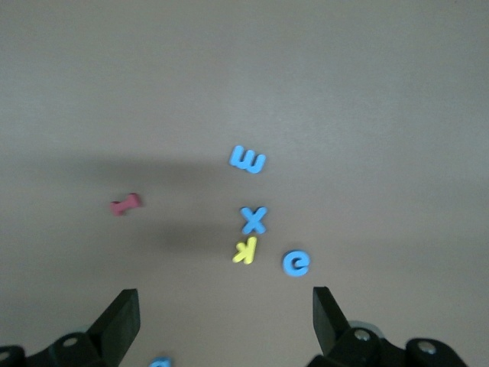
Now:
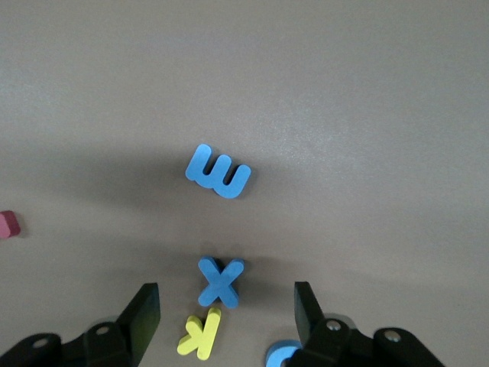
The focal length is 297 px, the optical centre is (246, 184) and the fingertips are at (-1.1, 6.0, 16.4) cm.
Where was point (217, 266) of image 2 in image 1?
[251, 211]
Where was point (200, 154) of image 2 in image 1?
[236, 151]
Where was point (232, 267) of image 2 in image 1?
[260, 211]
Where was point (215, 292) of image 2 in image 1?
[251, 226]
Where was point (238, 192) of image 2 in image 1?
[260, 169]
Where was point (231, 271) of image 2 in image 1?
[259, 213]
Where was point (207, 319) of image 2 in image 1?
[248, 241]
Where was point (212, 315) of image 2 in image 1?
[251, 239]
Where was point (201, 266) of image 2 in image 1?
[241, 212]
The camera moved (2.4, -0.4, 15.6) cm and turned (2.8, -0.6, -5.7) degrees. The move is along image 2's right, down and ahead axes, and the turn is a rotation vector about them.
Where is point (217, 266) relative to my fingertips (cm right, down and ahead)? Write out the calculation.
Match in image 1: (251, 211)
Lens distortion: small
Corrected for the turn = (251, 211) rotated by (-2.8, 0.6, 5.7) degrees = (251, 226)
Shift in y = 226 − 266 = -40 px
Pixels from centre = 226 − 184 = 42 px
Depth = (focal length × move down − pixels from centre × move ahead) / shift = (297 × (-0.4) − 42 × 15.6) / (-40) = (-118.8 − 655.2) / (-40) = -774 / (-40) = 19.4 cm
Right of the camera = (x − centre x) × depth / focal length = (217 − 246) × 19.4 / 297 = -1.9 cm
Down from the camera = (y − centre y) × depth / focal length = (266 − 184) × 19.4 / 297 = 5.4 cm
Offset = (right, down, depth) − fingertips = (-1.9, 5.4, 19.4) − (-1.1, 6.0, 16.4) = (-0.8, -0.6, 3.0) cm
Between the fingers? no
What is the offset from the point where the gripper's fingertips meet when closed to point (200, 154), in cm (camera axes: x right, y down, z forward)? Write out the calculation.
Match in image 1: (236, 151)
Lens distortion: small
Corrected for the turn = (236, 151) rotated by (-2.8, 0.6, 5.7) degrees = (242, 165)
Shift in x = 242 − 200 = 42 px
Pixels from centre = 242 − 246 = -4 px
Depth = (focal length × move right − pixels from centre × move ahead) / shift = (297 × 2.4 − (-4) × 15.6) / 42 = (712.8 − (-62.4)) / 42 = 775.2 / 42 = 18.5 cm
Right of the camera = (x − centre x) × depth / focal length = (200 − 246) × 18.5 / 297 = -2.9 cm
Down from the camera = (y − centre y) × depth / focal length = (154 − 184) × 18.5 / 297 = -1.9 cm
Offset = (right, down, depth) − fingertips = (-2.9, -1.9, 18.5) − (-1.1, 6.0, 16.4) = (-1.8, -7.9, 2.1) cm
Between the fingers? no
